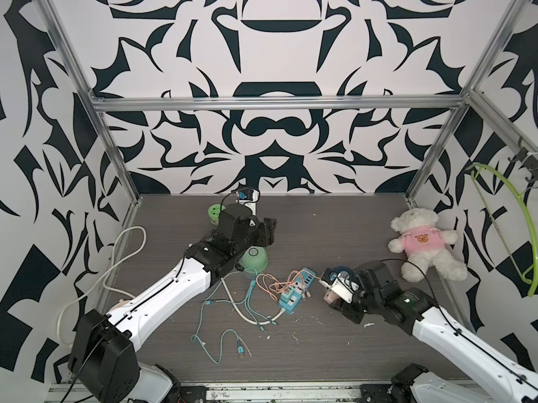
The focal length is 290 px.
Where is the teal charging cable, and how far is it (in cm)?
(238, 286), 94.7 cm
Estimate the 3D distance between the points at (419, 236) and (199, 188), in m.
0.860
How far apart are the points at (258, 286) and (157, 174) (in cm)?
63.2
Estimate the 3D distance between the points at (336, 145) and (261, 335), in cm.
72.4
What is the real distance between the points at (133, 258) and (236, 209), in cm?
59.1
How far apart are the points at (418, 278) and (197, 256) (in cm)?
71.3
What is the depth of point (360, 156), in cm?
113.1
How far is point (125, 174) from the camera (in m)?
1.147
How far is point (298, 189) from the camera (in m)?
1.259
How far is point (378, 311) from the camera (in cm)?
64.5
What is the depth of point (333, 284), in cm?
70.7
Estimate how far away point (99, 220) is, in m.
0.991
